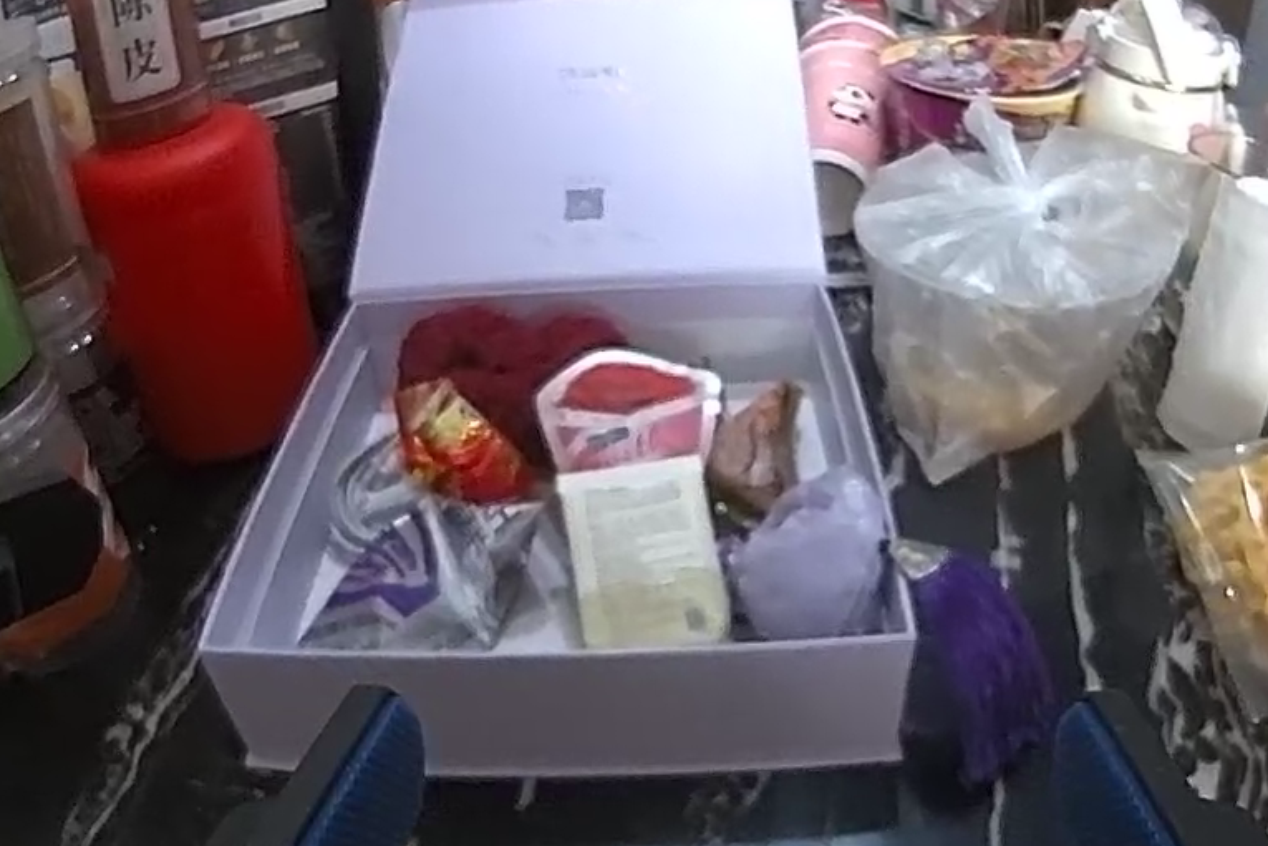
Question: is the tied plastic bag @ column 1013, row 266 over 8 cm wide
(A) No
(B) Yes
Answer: B

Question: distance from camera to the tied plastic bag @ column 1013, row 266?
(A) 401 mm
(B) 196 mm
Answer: A

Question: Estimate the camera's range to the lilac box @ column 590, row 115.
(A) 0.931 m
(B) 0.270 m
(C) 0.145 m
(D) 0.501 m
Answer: D

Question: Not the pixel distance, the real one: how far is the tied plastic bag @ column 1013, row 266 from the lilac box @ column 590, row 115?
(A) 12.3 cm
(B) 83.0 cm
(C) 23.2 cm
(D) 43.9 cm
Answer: C

